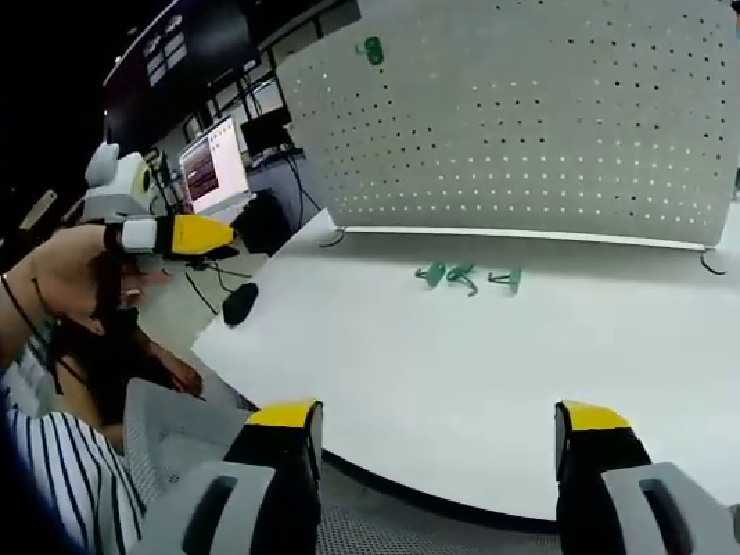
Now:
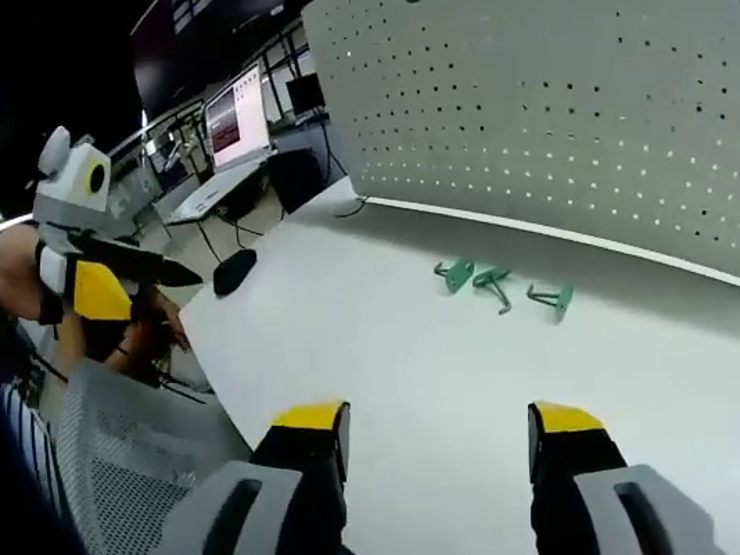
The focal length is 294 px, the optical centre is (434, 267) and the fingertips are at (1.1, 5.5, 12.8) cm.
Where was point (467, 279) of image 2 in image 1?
[442, 276]
